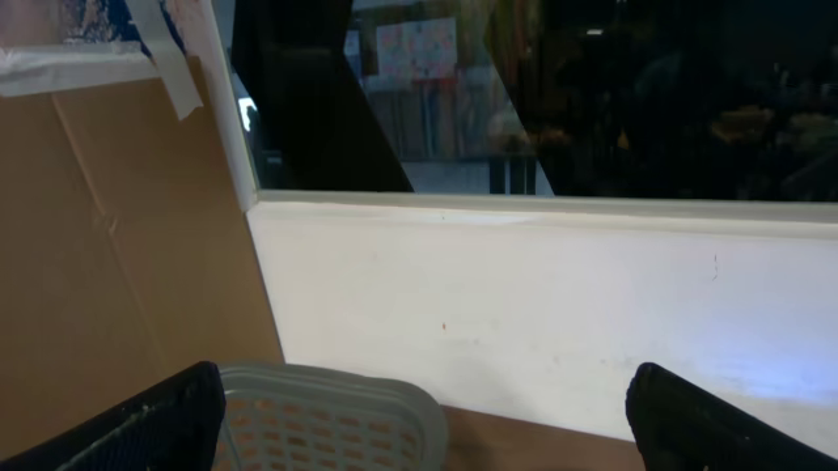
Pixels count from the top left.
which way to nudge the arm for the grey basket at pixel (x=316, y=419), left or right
Relative to the gripper, the grey basket is on the left.
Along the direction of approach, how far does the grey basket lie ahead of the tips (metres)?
The approach-axis offset between the TCP and the grey basket is 0.246 m.
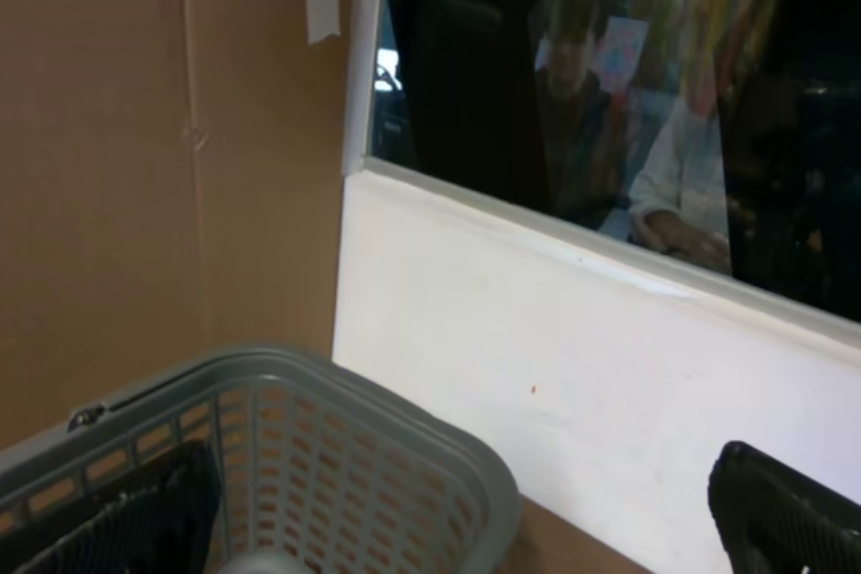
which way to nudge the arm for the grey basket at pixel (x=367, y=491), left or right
Relative to the gripper, the grey basket is on the left.
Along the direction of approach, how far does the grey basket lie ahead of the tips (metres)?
The approach-axis offset between the TCP and the grey basket is 0.263 m.
